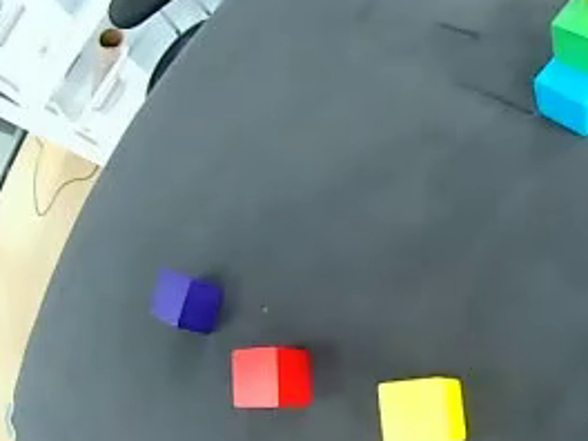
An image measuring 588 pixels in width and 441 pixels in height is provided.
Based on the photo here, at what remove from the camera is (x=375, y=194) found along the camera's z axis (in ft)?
0.848

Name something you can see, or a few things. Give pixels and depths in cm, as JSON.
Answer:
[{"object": "red cube", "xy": [268, 377], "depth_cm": 22.4}, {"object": "purple cube", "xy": [183, 299], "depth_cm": 27.5}]

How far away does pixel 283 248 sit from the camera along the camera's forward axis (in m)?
0.281

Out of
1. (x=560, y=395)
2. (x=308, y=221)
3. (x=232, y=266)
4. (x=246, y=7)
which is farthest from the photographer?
(x=246, y=7)

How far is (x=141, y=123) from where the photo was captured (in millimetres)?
425

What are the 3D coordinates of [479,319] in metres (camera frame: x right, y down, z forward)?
(0.086, 0.046, 0.203)

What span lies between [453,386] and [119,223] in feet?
1.017

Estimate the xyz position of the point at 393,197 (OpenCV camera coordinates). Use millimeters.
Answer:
(53, -13, 252)

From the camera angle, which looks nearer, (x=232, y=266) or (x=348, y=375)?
(x=348, y=375)

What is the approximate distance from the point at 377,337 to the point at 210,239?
14.2 centimetres

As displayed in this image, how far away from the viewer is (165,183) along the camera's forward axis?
36.9cm

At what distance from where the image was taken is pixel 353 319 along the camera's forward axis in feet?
0.788

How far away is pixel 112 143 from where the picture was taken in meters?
1.514

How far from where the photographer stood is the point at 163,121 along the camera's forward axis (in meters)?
0.403

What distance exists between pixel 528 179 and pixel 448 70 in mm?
90

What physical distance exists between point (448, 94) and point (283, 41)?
0.155m

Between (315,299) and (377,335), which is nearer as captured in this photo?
(377,335)

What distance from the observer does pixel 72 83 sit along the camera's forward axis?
1.449 meters
